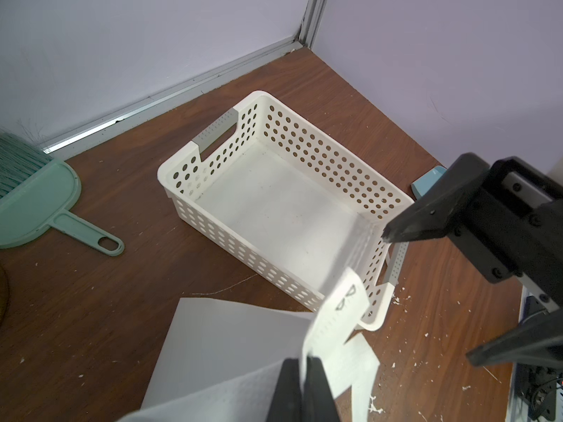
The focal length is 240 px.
Straight-line range from the fingertips to the green hand brush at (x=21, y=187): 14.9 inches.
The straight-line distance between the gripper tips and the white perforated basket at (x=285, y=199) is 12.3 inches.
